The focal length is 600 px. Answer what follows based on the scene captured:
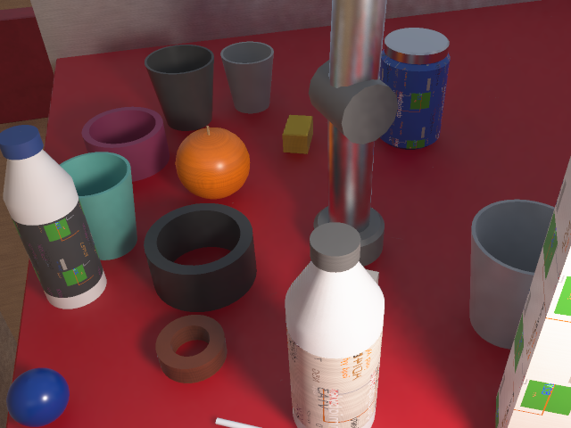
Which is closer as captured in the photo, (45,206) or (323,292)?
(323,292)

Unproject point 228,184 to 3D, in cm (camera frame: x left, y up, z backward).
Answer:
(6.0, 3.2, -63.6)

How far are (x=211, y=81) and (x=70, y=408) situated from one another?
44.0 centimetres

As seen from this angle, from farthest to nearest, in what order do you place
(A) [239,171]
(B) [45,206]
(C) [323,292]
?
(A) [239,171]
(B) [45,206]
(C) [323,292]

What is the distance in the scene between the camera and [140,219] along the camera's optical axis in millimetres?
651

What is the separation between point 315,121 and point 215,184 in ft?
0.718

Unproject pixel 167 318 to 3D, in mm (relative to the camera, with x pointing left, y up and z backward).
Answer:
(105, -94, -540)

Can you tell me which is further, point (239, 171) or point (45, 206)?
point (239, 171)

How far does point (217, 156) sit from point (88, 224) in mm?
144

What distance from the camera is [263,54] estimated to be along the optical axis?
812mm

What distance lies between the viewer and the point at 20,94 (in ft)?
8.064

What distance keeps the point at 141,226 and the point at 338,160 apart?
0.798 feet

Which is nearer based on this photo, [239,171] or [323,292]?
[323,292]

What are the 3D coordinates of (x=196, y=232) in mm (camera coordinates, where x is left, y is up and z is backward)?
(88, -18, -597)

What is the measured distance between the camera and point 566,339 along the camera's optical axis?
323 millimetres

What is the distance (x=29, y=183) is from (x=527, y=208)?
0.401m

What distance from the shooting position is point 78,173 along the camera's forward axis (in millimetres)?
598

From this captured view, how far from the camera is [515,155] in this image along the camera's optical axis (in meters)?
0.713

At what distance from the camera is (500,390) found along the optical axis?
1.435 feet

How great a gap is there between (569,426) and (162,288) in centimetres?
34.4

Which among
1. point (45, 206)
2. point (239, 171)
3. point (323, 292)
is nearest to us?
point (323, 292)

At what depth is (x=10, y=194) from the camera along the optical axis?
482 mm

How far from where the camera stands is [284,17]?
101.7 cm
